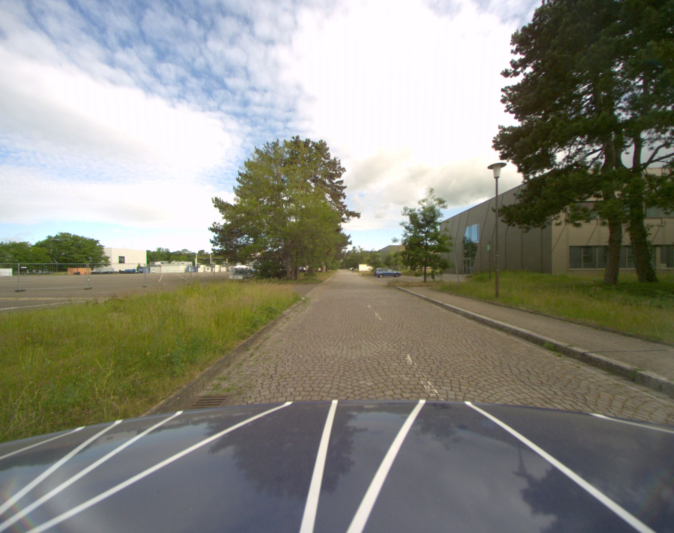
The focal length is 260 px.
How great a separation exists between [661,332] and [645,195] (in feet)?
22.6

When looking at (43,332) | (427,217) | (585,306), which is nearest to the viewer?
(43,332)

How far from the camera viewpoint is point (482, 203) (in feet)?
117

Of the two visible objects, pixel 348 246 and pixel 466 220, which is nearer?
pixel 466 220

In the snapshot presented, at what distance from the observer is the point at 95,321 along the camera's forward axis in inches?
249

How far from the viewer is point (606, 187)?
9.23 metres

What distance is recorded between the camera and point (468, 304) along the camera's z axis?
427 inches

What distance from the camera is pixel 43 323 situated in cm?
591

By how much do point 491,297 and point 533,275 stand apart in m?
15.5

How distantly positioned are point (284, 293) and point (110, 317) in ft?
19.0

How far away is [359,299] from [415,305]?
2816 millimetres

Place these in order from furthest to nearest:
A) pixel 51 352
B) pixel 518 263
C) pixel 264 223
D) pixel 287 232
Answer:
pixel 518 263 > pixel 264 223 > pixel 287 232 > pixel 51 352

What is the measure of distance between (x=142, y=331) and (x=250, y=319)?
2.37 metres

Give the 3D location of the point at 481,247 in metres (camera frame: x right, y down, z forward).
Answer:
(19.91, -2.63, 35.96)

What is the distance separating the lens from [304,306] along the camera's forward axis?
1190 cm

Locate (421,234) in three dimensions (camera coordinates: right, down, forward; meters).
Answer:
(7.47, -2.78, 22.97)

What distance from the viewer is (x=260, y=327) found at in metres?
6.46

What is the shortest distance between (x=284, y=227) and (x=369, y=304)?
1797 centimetres

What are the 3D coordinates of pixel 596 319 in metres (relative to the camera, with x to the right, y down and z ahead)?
(6.57, 1.33, 6.57)

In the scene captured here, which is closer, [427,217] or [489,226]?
[427,217]

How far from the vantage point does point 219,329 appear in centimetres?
593

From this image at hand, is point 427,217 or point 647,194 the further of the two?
point 427,217

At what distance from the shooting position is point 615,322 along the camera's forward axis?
245 inches
